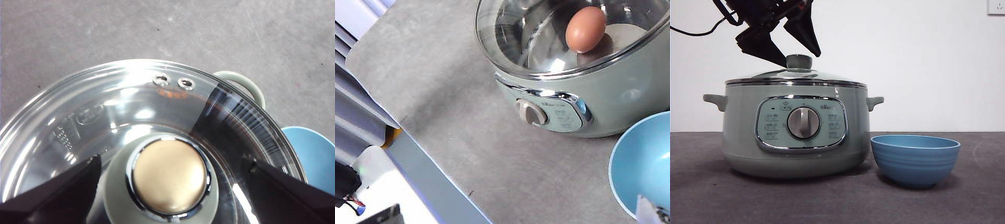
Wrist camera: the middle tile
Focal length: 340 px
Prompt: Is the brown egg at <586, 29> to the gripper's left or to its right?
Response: right

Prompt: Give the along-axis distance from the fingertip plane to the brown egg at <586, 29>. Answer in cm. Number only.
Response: 30

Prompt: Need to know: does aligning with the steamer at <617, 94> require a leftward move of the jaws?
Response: No.

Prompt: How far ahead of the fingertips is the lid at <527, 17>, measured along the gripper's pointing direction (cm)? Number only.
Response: 37

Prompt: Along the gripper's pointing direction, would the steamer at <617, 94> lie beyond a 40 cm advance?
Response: No.

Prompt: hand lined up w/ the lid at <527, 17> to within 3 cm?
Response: No.

